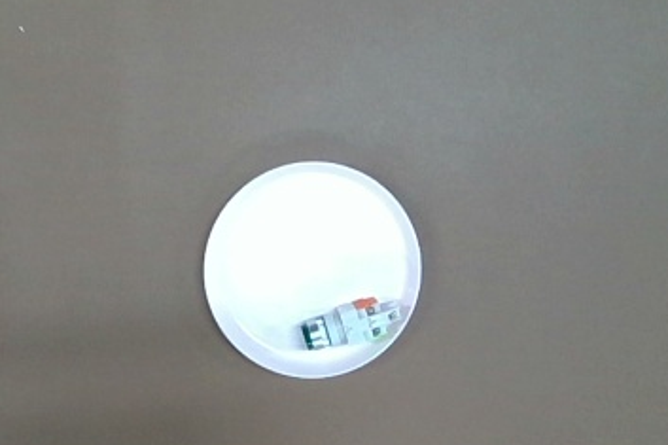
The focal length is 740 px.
**Across, is the white plate at pixel x=311, y=239 bigger than 30 centimetres? Write 1 for yes and 0 for no.**
0

**Estimate the camera's range to the white plate at pixel x=311, y=239.**
Estimated at 63.2 centimetres.

